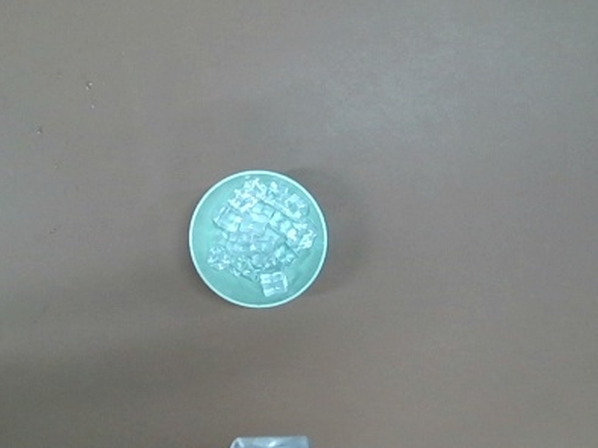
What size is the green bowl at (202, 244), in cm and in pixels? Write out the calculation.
Actual size ≈ 13.5 cm
Edges: (189, 239), (327, 239)
Size in pixels = 327 - 189 = 138 px
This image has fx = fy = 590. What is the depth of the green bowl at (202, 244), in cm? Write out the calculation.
Depth = focal length * actual size / size in pixels = 590 * 13.5 / 138 = 57.7 cm
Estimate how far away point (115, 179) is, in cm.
60.7
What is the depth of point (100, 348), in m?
0.640
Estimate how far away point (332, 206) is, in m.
0.609
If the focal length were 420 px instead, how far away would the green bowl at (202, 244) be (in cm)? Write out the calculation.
Depth = focal length * actual size / size in pixels = 420 * 13.5 / 138 = 41.1 cm
